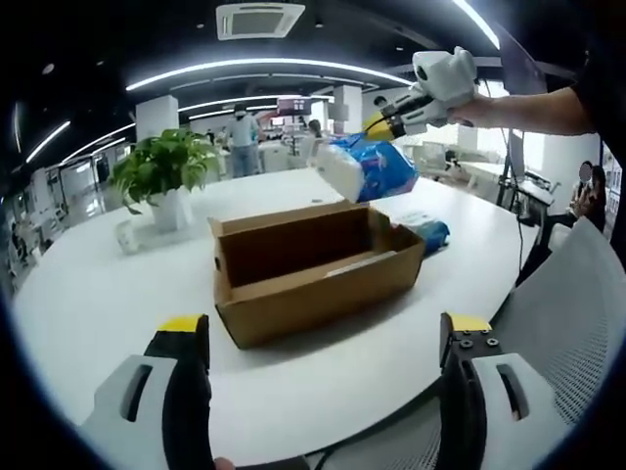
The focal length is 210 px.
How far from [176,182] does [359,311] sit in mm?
548

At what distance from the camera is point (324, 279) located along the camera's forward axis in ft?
0.724

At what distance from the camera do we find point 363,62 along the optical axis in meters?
3.999

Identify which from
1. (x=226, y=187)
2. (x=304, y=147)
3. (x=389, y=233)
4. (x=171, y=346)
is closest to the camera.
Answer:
(x=171, y=346)

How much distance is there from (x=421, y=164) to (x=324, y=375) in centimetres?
409.4

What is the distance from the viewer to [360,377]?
18.9 cm

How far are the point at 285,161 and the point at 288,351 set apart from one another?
3.307 meters

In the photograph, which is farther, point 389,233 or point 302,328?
point 389,233

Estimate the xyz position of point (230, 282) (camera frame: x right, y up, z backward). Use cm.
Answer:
(-15.5, -9.3, -32.1)

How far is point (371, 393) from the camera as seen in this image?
0.554 ft

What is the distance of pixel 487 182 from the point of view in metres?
1.769

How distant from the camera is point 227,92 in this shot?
4.733m

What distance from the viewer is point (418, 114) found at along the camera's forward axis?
23.2 centimetres

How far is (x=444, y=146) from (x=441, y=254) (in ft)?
13.458

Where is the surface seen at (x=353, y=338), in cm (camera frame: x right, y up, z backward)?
(4.2, -14.4, -24.1)

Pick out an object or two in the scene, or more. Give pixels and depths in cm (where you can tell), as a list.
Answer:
- small white cup (126, 235)
- white table (88, 303)
- potted plant (164, 176): 42.7 cm
- open brown shoe box (313, 269): 37.1 cm
- grey mesh chair (567, 313)

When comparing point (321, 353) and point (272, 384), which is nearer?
point (272, 384)

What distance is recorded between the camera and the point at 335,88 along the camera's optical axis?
5.675 metres
